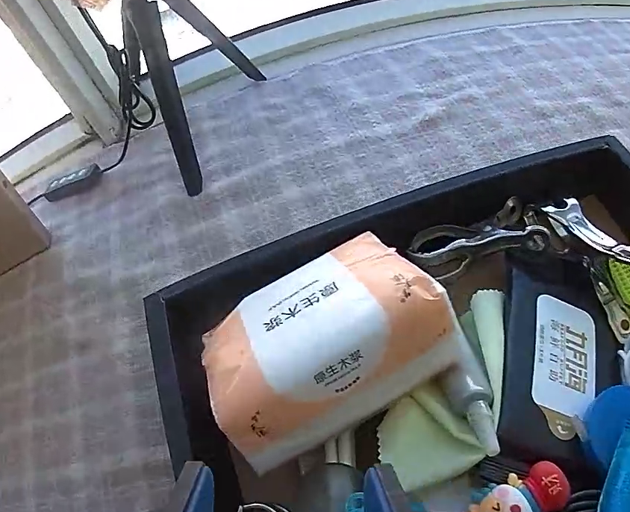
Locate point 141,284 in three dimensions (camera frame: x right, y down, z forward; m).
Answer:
(-0.125, 0.018, 0.318)

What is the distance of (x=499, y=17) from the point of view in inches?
17.39

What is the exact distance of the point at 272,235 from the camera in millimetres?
318

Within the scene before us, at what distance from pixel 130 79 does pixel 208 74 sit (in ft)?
0.41

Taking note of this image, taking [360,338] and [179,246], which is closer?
[360,338]

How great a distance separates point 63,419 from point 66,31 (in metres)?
0.34

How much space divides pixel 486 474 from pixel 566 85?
0.36 m

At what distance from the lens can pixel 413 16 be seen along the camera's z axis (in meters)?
0.44

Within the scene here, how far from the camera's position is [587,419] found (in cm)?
17.5

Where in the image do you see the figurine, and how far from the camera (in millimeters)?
(510, 511), 149 millimeters

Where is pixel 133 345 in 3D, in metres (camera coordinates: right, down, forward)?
(-0.123, 0.058, 0.290)

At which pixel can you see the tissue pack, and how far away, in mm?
(331,350), 179 mm

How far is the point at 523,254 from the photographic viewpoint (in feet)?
0.81

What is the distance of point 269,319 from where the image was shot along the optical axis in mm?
206

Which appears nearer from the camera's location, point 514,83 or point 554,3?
point 514,83

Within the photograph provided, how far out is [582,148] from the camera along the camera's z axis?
0.843ft

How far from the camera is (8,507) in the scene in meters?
0.24

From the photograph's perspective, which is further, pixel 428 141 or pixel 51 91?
pixel 51 91

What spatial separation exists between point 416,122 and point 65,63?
309 millimetres
